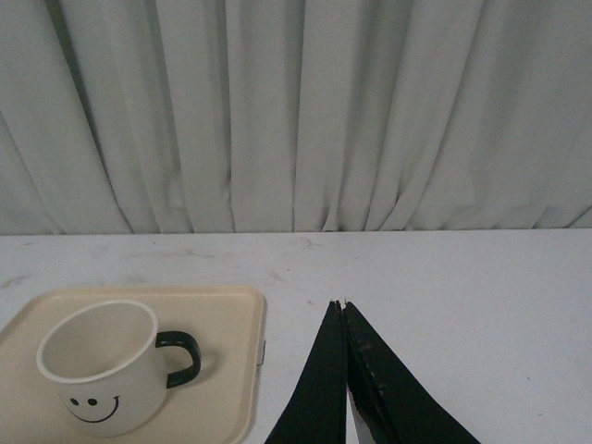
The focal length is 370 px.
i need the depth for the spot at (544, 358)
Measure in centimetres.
41.2 centimetres
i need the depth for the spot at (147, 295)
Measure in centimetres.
50.8 centimetres
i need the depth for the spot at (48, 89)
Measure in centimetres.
47.6 centimetres
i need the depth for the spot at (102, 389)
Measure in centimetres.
29.3 centimetres
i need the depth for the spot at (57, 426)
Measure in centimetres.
34.4 centimetres
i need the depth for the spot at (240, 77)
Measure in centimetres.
45.9 centimetres
